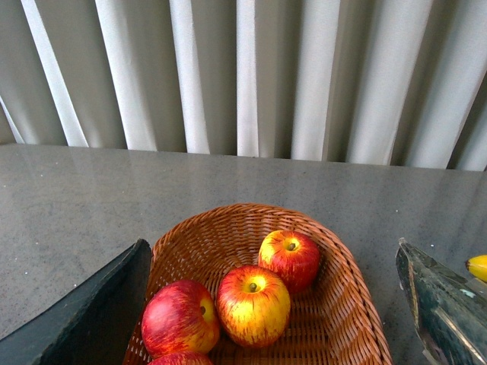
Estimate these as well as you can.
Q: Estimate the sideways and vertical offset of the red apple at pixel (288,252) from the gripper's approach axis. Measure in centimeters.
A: 4.1 to the right / 16.2 down
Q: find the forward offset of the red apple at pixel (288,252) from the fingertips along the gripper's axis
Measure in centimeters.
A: 17.8
